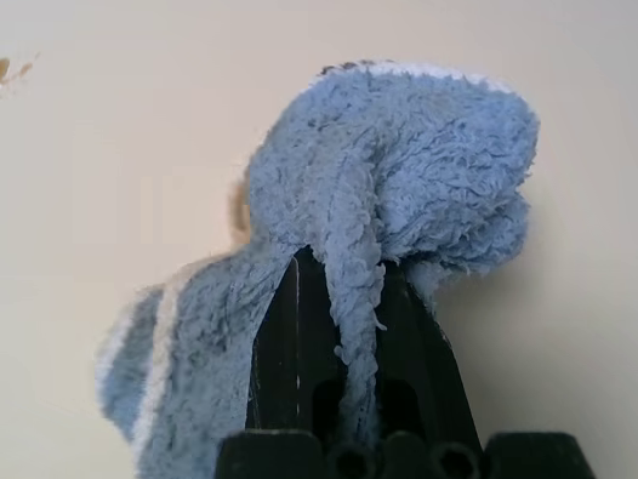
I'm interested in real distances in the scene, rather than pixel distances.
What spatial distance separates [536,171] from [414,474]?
20.5cm

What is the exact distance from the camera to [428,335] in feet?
0.301

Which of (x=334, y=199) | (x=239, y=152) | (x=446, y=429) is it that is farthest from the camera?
(x=239, y=152)

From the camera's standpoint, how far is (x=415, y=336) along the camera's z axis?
8.9 cm

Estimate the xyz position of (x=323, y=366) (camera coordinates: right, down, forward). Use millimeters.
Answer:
(1, 22, 85)

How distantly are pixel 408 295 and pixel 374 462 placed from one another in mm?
41

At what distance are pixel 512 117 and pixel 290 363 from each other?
0.078m

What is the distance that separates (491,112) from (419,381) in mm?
68

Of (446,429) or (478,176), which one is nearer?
(446,429)

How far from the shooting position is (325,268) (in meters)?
0.102

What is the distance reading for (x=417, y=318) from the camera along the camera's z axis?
0.095 metres

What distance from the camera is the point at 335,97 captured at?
0.119 metres

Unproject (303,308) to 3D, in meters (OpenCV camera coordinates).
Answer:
(-0.003, 0.014, 0.095)

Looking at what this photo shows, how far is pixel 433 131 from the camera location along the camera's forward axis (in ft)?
0.371

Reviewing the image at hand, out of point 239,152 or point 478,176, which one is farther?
point 239,152

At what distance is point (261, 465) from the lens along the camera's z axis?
61 mm

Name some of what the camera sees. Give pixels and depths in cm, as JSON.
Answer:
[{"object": "terry cloth", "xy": [405, 175], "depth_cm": 11.4}]

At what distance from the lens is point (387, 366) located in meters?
0.085
